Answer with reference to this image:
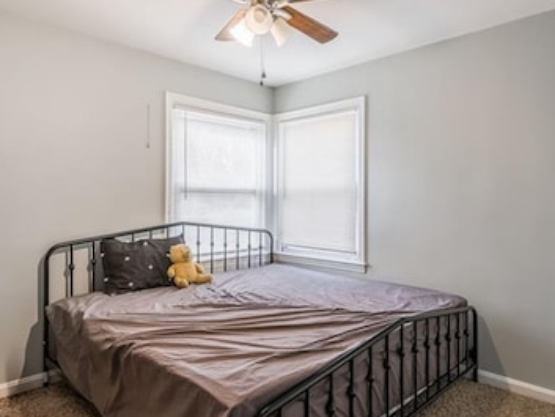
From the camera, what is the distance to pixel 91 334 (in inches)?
90.1

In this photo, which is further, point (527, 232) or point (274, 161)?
point (274, 161)

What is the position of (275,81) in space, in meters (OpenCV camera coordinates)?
(0.00, -1.31, 4.19)

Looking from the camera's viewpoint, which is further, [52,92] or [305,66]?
[305,66]

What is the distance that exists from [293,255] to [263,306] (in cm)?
164

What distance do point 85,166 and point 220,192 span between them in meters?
1.21

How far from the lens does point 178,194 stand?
12.2 feet

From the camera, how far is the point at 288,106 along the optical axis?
4234 mm

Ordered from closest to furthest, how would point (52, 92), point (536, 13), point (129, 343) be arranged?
point (129, 343), point (536, 13), point (52, 92)

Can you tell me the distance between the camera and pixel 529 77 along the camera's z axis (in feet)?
8.36

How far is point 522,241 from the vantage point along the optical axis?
2610mm

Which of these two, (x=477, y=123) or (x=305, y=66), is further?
(x=305, y=66)

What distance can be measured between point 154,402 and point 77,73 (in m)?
2.43

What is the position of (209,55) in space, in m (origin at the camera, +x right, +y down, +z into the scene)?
(-0.55, -1.29, 3.51)

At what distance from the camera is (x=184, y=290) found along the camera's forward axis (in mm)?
3048

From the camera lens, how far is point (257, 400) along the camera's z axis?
1.44 m

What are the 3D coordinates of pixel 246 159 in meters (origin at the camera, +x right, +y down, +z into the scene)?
(-0.30, -0.50, 4.21)

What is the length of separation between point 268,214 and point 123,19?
2.24m

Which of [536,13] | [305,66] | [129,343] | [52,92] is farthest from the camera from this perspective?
[305,66]

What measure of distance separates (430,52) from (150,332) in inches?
108

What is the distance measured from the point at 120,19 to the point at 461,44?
7.93 ft

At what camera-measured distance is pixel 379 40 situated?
3058 mm

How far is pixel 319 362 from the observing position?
5.54 feet
